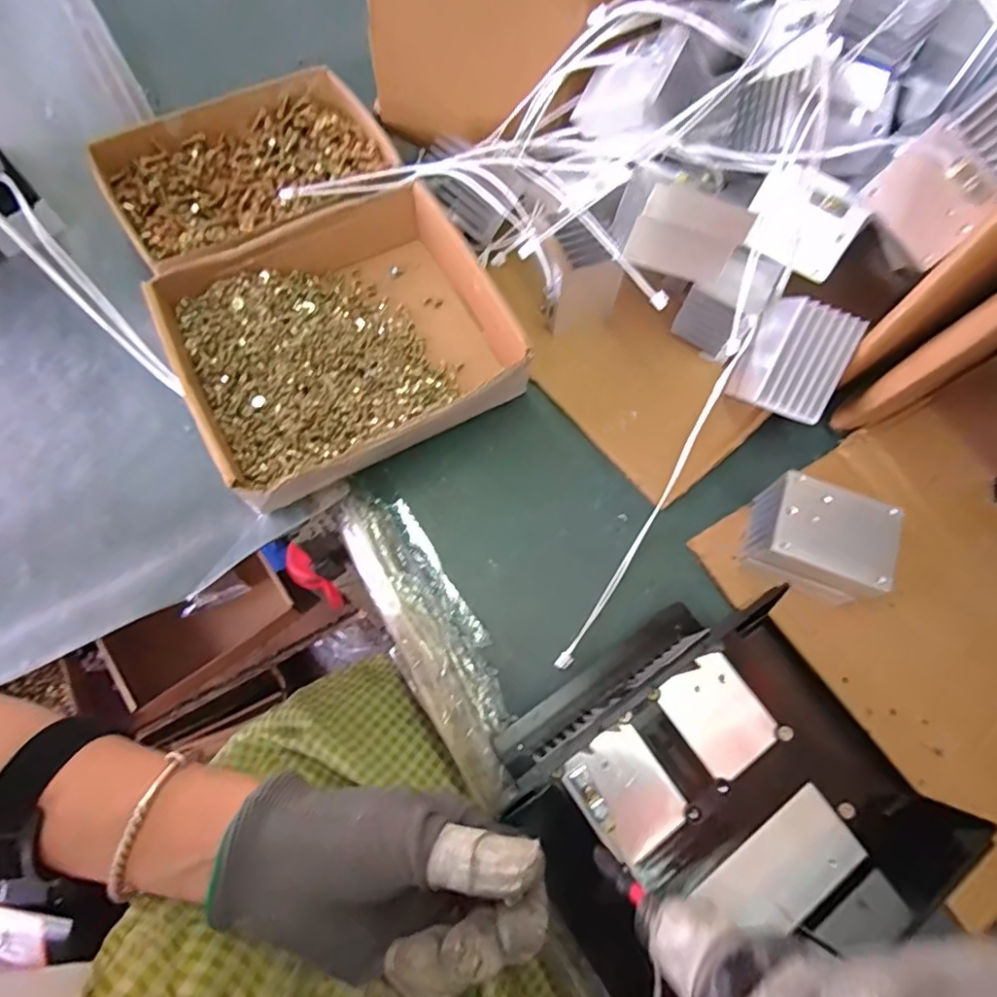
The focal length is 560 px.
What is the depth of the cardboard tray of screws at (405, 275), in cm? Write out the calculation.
Opposite edges: (189, 412), (490, 277)
Physical size ≈ 23.6 cm
Apparent size = √((490 − 189)² + (412 − 277)²) = 330 px
Depth = focal length × physical size / apparent size = 560 × 23.6 / 330 = 40.0 cm
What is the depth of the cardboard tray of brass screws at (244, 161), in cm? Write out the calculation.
Opposite edges: (113, 213), (373, 118)
Physical size ≈ 22.2 cm
Apparent size = √((373 − 113)² + (213 − 118)²) = 277 px
Depth = focal length × physical size / apparent size = 560 × 22.2 / 277 = 44.9 cm
